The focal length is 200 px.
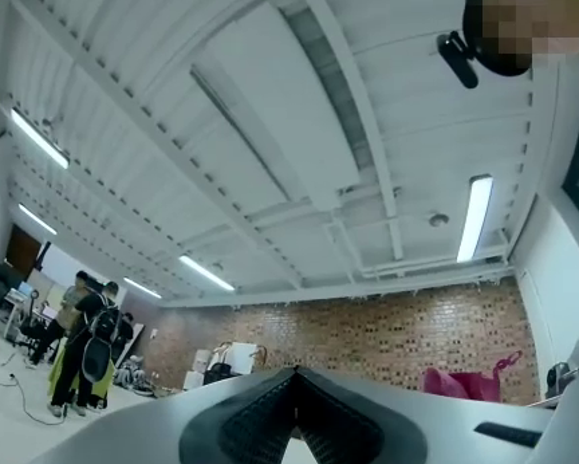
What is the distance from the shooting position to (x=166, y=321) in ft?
16.945

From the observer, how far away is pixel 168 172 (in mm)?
2298

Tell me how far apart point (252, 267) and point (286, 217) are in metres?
1.536

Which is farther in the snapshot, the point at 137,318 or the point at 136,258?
the point at 137,318

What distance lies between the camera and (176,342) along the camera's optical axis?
14.251 ft

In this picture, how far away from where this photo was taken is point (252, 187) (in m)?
2.338

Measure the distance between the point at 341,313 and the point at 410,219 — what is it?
1.707m

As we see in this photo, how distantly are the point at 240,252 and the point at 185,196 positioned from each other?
1300mm

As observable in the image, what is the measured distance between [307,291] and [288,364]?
128.3 cm

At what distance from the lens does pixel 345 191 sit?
217.6cm

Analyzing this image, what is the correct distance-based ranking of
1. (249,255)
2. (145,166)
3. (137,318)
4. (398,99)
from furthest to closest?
(137,318), (249,255), (145,166), (398,99)

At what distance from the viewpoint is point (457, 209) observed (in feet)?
6.570

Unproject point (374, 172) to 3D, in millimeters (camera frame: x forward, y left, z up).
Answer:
(1943, -833, 609)

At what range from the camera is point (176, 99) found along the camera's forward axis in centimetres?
164.6

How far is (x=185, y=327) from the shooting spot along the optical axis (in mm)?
4534

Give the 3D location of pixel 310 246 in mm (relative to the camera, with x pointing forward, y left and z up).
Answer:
(3006, -309, -205)

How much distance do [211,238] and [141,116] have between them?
2.006 m

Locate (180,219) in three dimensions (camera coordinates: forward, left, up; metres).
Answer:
(2.972, 1.685, 0.238)

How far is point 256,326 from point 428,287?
3.008m

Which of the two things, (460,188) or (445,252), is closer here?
(460,188)

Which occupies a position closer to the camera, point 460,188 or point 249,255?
point 460,188

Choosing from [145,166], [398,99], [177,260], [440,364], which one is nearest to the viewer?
[398,99]

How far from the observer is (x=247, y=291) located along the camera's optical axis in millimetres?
4291
